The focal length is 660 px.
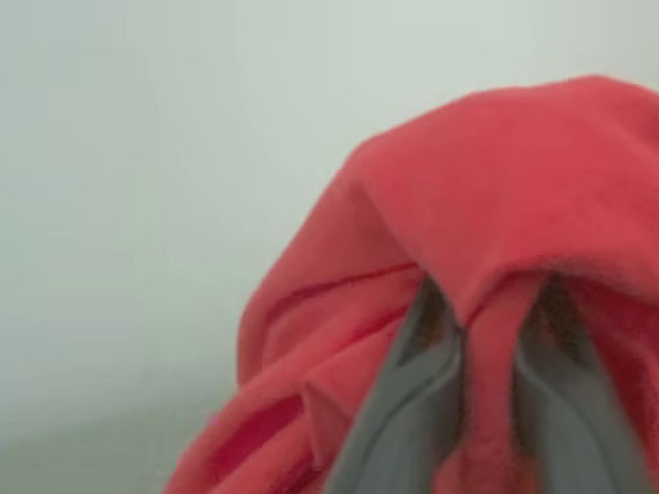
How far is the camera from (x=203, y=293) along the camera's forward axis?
562 millimetres

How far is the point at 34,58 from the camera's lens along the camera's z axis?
1.513 ft

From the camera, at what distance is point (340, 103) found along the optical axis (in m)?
0.540

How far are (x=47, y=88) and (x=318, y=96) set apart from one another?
0.605ft

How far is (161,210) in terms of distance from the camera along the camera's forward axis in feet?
1.723

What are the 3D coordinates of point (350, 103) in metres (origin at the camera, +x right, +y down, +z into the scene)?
(0.019, -0.117, 0.543)

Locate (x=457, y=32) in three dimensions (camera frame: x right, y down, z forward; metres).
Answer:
(0.109, -0.184, 0.551)

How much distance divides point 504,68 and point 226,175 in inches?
10.35

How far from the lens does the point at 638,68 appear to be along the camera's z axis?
0.628 m

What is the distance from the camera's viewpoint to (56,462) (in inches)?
15.32

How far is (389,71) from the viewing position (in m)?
0.544

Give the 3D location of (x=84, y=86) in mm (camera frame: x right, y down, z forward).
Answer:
(-158, -107, 476)

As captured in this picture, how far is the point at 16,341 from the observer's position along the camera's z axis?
0.525 m

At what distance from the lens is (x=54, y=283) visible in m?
0.518
